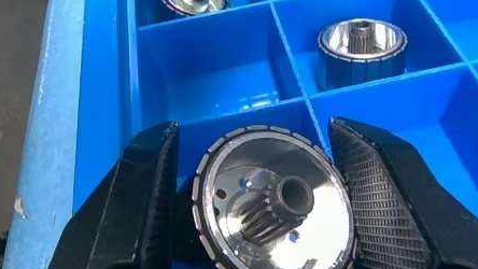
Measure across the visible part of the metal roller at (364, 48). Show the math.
Real size: about 3.4 cm
Edges: (319, 59), (407, 39)
Apparent size = sqrt((407 - 319)^2 + (59 - 39)^2) = 90 px
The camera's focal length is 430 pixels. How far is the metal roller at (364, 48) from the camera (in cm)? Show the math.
Distance from the camera = focal length * real size / apparent size = 430 * 3.4 / 90 = 16.2 cm
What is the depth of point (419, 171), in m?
0.074
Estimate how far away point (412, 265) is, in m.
0.065
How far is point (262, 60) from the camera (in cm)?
19.6
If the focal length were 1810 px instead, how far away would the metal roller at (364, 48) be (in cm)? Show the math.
Distance from the camera = focal length * real size / apparent size = 1810 * 3.4 / 90 = 68.4 cm
